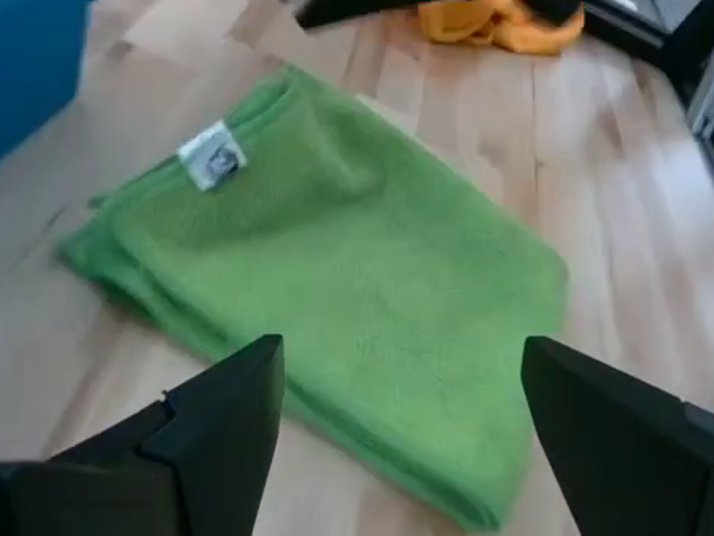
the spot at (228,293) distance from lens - 20.9 cm
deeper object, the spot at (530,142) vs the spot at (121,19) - The spot at (530,142)
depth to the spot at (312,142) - 24.6 cm
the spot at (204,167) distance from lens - 20.2 cm
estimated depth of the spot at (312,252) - 23.6 cm
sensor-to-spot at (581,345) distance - 26.4 cm
